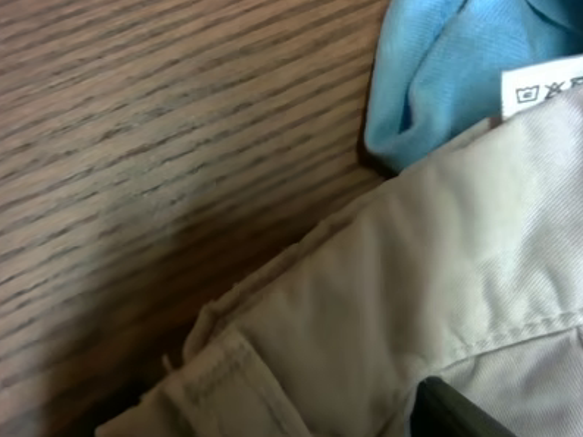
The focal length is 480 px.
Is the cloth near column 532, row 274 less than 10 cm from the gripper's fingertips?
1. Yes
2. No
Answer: 1. Yes
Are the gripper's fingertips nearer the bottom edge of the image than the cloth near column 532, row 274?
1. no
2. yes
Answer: 2. yes
